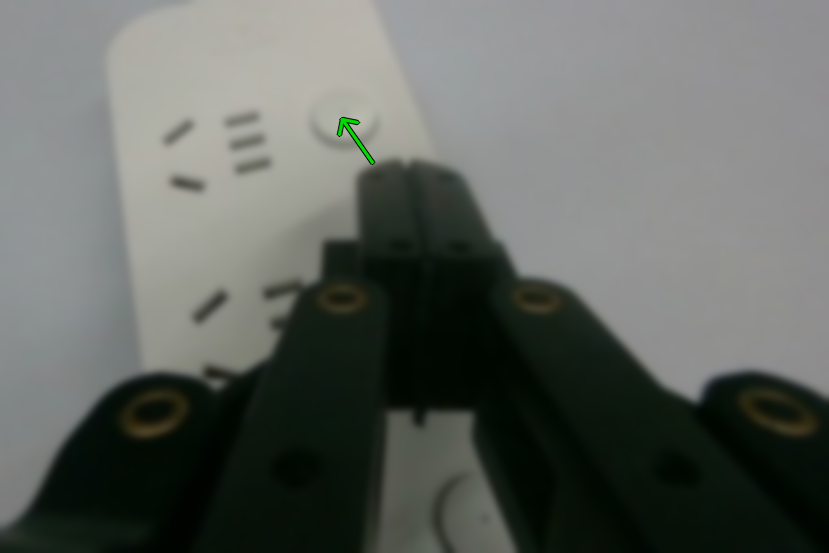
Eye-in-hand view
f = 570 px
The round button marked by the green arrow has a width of 0.015 m.
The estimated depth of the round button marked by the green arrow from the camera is 0.129 m.
